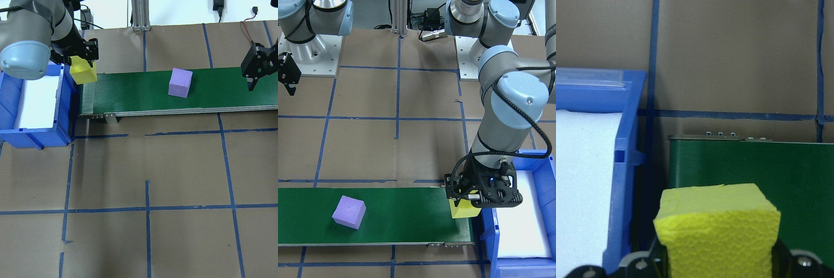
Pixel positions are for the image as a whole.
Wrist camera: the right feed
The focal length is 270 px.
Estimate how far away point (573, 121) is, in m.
0.335
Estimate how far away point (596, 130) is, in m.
0.336
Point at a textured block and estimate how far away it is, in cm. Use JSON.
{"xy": [717, 230], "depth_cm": 12.2}
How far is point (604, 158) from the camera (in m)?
0.335
